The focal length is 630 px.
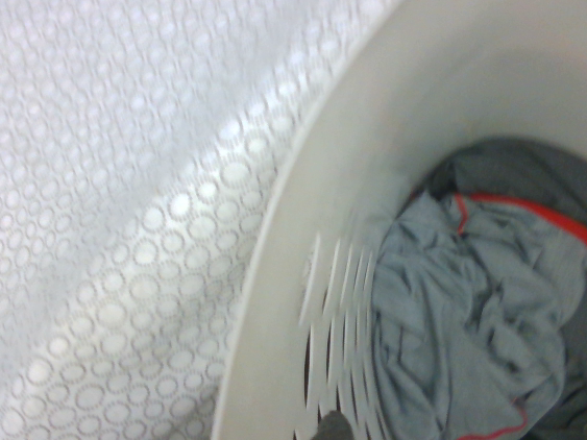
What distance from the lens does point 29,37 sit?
45.5 centimetres

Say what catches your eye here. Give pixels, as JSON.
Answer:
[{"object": "thin red edging", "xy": [554, 217]}, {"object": "grey garment", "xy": [472, 312]}]

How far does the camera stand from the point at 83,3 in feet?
1.47

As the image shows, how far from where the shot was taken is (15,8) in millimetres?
458

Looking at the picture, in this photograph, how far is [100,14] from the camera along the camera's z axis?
442 mm
